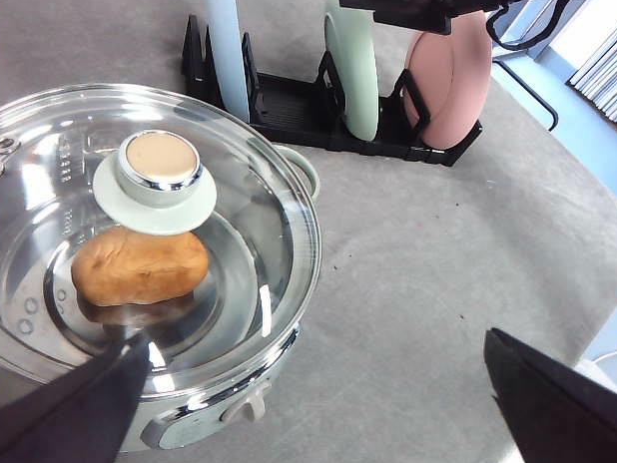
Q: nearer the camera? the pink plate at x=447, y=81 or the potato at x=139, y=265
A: The potato is the nearer one.
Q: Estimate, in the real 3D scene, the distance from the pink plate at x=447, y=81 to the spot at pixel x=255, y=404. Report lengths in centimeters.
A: I'd say 45.3 cm.
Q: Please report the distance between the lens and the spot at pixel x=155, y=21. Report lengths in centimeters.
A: I'd estimate 65.3 cm.
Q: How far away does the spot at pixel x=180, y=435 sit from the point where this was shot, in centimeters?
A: It's about 28.6 cm away.
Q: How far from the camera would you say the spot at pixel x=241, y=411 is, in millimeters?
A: The depth is 311 mm.
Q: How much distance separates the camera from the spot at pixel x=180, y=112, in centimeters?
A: Maybe 37.6 cm.
